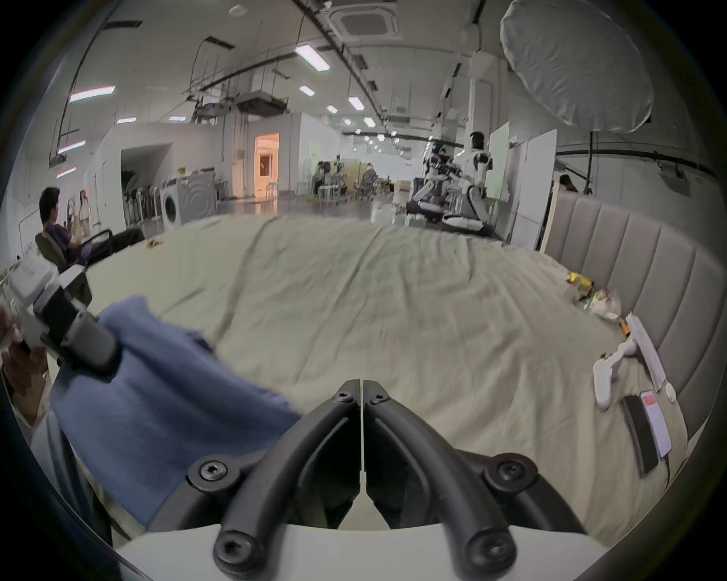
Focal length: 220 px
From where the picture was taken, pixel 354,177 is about 605 cm away.
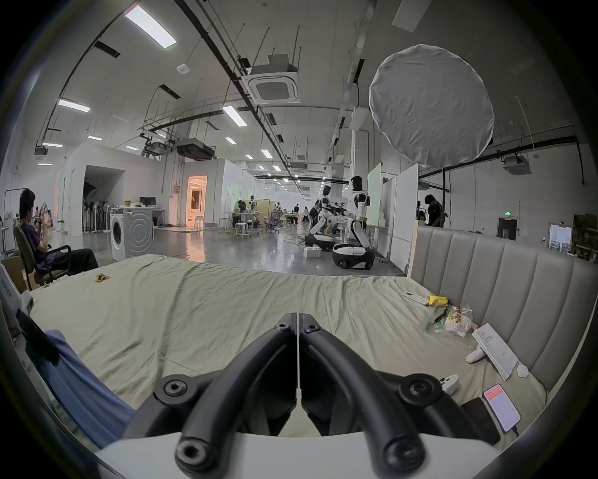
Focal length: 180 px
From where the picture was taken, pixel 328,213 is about 388 cm away.
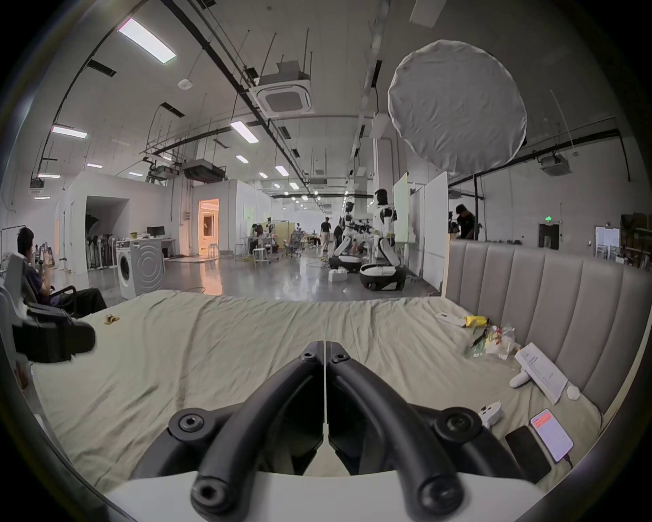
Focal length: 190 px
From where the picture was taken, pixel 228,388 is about 36 cm away.
